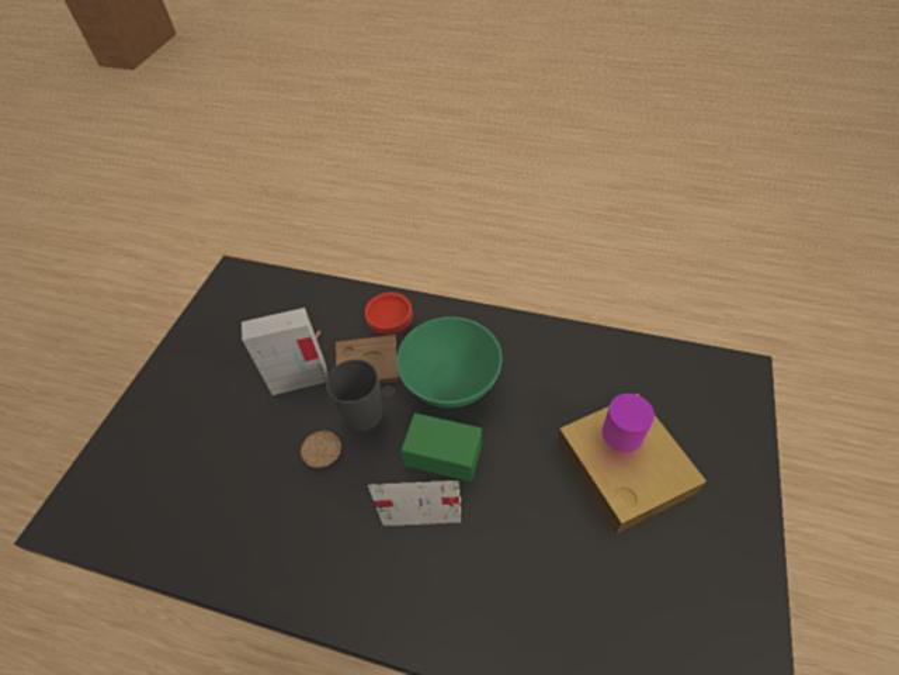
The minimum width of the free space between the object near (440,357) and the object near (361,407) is 1.1 inches.
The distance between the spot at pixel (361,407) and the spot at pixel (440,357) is 6.3 inches.
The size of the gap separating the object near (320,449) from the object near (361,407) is 0.8 inches.
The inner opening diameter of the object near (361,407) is 2.4 inches.
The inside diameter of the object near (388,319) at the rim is 2.4 inches.
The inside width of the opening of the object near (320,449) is 1.9 inches.
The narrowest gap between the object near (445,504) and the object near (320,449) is 3.4 inches.
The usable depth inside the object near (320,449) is 0.3 inches.
